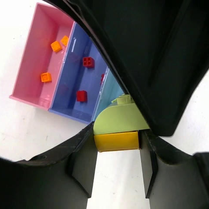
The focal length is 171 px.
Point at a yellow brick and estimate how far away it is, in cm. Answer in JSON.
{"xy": [116, 140], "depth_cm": 12.1}
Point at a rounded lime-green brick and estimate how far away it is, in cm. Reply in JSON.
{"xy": [118, 118], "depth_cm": 11.6}
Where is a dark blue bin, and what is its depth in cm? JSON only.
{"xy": [69, 78], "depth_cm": 30.7}
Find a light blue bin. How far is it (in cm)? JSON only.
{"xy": [108, 92], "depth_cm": 30.8}
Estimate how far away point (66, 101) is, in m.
0.319
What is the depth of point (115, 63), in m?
0.074
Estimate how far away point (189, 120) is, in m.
0.325
